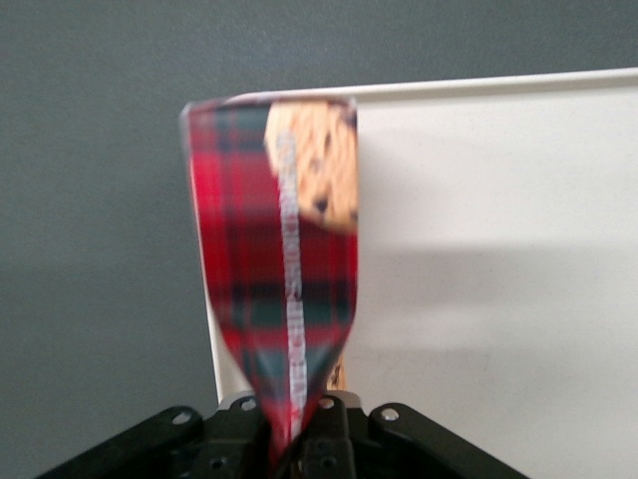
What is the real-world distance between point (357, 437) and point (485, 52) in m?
0.161

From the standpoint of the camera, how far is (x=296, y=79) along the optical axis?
0.172 meters

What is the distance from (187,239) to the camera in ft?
0.615

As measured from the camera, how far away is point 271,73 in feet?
0.563

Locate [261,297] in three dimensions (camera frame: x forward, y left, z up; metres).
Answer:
(0.105, 0.016, -0.014)

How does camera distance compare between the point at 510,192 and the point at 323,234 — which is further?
the point at 510,192

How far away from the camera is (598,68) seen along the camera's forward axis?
0.166m

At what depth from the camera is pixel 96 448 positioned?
0.318 feet

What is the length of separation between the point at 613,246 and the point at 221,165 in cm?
18.7

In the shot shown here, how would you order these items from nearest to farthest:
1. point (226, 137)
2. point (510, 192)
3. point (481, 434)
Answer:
point (226, 137)
point (510, 192)
point (481, 434)

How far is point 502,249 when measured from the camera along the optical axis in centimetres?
18.7

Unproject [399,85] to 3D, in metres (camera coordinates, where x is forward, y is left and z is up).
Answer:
(0.170, -0.034, 0.070)

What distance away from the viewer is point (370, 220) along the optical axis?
0.614 feet

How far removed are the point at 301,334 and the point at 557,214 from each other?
14.6cm

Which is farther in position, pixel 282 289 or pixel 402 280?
pixel 402 280

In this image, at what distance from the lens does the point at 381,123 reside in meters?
0.176

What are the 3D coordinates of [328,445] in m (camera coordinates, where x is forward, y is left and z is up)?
(0.090, -0.002, -0.047)

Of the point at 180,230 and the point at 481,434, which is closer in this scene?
the point at 180,230

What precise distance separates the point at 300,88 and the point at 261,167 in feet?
0.286

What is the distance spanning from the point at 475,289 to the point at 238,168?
141mm

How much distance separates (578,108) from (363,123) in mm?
96

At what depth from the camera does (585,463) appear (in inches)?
8.18

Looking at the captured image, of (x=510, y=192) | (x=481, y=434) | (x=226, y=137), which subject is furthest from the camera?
(x=481, y=434)
